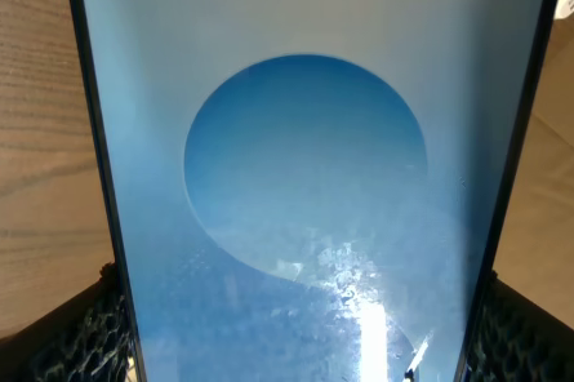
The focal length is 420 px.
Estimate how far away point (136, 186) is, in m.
0.08
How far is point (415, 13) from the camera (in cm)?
6.8
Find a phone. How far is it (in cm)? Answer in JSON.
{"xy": [314, 47], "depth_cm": 7.0}
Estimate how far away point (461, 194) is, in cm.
8.0
